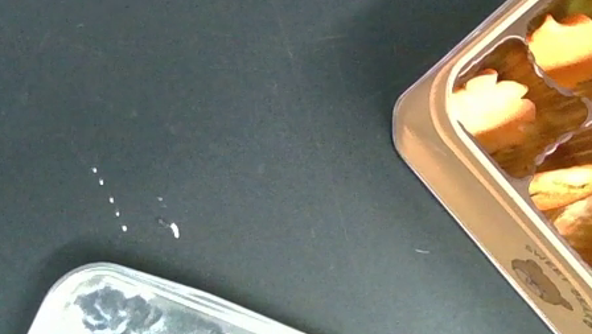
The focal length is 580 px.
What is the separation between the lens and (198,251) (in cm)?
23.5

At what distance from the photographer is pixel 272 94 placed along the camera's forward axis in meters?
0.25

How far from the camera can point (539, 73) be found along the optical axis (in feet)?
0.72

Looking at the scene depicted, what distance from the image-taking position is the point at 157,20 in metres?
0.24

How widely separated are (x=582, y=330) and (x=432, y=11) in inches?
5.84

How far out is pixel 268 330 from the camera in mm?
233

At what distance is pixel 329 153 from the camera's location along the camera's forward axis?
248 mm

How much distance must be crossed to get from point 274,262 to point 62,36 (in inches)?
5.07

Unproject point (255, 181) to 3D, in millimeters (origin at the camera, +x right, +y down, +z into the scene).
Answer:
(-17, 6, 242)

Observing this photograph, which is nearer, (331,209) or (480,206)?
(480,206)

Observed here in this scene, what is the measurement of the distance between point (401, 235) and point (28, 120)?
0.533 feet

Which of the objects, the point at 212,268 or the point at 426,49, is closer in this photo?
the point at 212,268

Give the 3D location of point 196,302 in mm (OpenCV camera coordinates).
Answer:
(-40, 54, 229)

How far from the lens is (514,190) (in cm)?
20.0

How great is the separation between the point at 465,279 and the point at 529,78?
89 mm

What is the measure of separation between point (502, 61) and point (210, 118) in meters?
0.12

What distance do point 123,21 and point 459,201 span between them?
15.8cm

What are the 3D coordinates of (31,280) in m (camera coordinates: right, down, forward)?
(-0.104, 0.045, 0.223)

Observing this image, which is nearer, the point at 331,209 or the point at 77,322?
the point at 77,322

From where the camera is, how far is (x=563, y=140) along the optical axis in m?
0.21

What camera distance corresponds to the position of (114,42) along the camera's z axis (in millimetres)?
237
